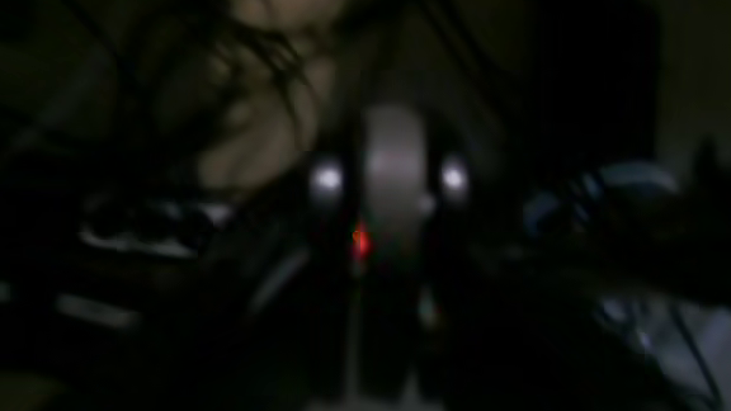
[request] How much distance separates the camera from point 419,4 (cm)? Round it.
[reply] Around 53 centimeters.
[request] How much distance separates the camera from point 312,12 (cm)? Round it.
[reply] Around 53 centimeters.
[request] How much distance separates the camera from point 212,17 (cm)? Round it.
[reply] Around 52 centimeters.
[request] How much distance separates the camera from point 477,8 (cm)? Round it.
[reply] Around 53 centimeters.
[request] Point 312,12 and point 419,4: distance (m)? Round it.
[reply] Around 0.08 meters.
